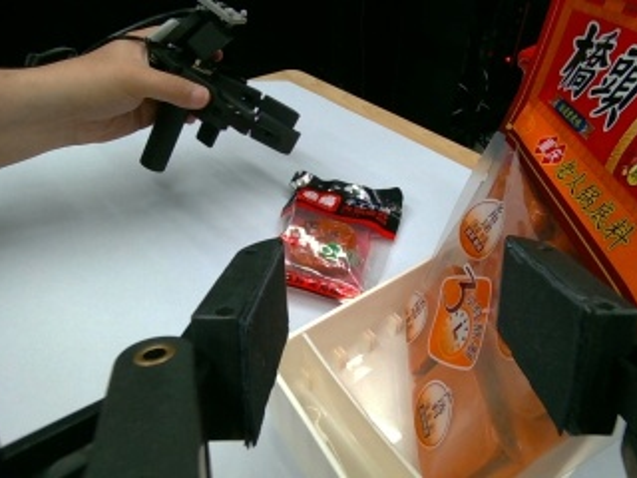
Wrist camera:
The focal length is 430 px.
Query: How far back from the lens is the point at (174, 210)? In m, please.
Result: 0.435 metres
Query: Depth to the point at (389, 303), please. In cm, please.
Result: 29.7 centimetres
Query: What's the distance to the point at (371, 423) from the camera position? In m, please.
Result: 0.203 metres
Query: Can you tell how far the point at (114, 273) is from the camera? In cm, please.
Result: 36.7 centimetres
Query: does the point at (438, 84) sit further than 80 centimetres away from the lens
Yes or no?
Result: Yes
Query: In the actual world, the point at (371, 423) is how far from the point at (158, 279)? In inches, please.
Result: 9.0 inches
